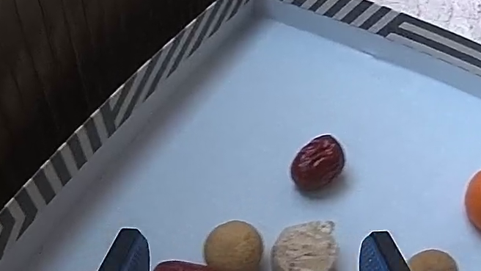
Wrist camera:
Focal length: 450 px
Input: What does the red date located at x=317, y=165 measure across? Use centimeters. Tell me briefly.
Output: Something like 2.7cm.
